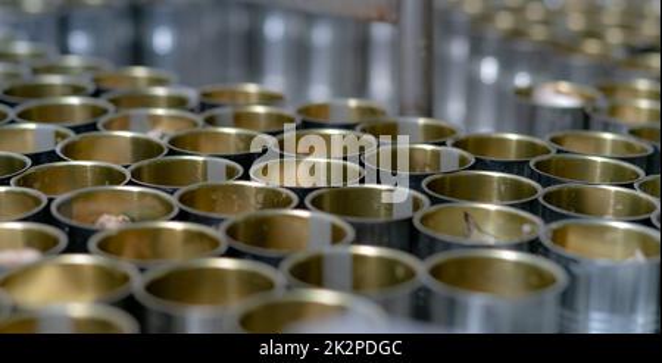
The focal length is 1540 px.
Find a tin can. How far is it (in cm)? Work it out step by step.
Position in the image: (200, 293)
Opposite edges: (143, 307), (280, 274)
Size in pixels = √((280 - 143)² + (307 - 274)²) = 141 px
Real size ≈ 7.6 cm
Depth = focal length × real size / size in pixels = 1540 × 7.6 / 141 = 83.0 cm
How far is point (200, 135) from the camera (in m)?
1.08
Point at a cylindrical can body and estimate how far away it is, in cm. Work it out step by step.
Position in the image: (495, 291)
Opposite edges: (425, 285), (559, 297)
Size in pixels = √((559 - 425)² + (297 - 285)²) = 135 px
Real size ≈ 7.0 cm
Depth = focal length × real size / size in pixels = 1540 × 7.0 / 135 = 79.9 cm
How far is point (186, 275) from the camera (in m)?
0.83
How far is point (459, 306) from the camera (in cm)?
79.3
